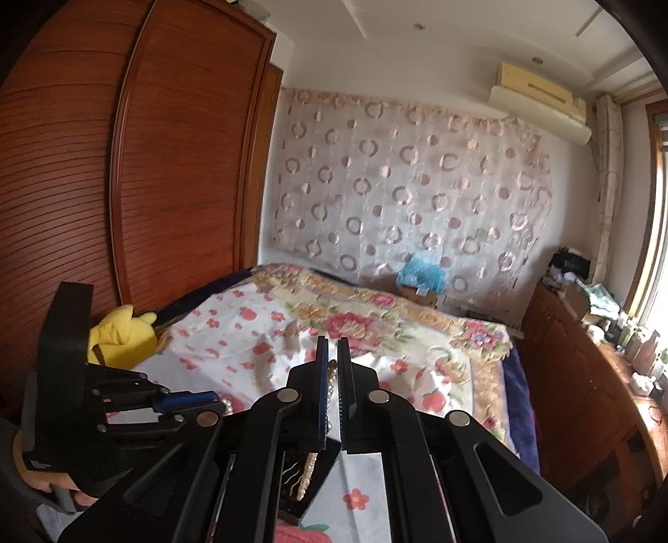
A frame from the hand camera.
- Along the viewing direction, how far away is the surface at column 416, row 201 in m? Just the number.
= 1.81
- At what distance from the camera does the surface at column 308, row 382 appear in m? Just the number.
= 0.09
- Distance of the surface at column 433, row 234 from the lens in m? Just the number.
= 1.86
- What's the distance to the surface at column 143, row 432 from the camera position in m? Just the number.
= 0.11
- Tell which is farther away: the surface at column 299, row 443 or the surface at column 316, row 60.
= surface at column 316, row 60
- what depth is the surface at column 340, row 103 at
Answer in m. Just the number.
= 1.71
